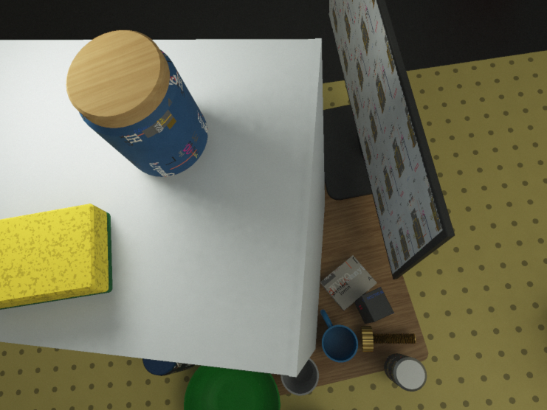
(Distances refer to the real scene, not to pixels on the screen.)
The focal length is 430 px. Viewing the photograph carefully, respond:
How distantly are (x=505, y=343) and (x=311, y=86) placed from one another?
0.689 meters

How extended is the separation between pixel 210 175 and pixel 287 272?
0.368ft

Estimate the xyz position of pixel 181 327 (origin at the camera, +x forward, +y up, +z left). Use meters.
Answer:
(0.348, -0.101, 0.076)

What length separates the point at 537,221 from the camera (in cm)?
86.7

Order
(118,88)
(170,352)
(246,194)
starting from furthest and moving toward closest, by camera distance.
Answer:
1. (246,194)
2. (170,352)
3. (118,88)

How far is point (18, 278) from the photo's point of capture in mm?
343

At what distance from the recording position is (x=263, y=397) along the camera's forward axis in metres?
0.826

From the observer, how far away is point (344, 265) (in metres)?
0.861

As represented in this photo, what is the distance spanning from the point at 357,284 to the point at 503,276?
0.288 metres

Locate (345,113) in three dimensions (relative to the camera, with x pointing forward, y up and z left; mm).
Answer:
(976, 210, -164)

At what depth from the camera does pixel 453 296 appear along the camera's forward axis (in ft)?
2.773

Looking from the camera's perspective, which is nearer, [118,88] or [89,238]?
[118,88]

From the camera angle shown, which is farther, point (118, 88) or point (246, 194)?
point (246, 194)

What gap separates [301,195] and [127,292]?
0.171 metres

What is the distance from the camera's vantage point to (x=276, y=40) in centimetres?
41.6

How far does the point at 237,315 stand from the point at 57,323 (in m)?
0.157

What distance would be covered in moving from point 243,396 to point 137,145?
26.31 inches

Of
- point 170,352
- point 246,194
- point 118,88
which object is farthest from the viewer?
point 246,194

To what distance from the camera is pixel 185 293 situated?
0.356m

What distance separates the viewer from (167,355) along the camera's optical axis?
34.3cm

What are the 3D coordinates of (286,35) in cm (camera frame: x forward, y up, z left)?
(210.0, 83.2, -6.2)

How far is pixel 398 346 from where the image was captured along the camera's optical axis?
2.724 ft
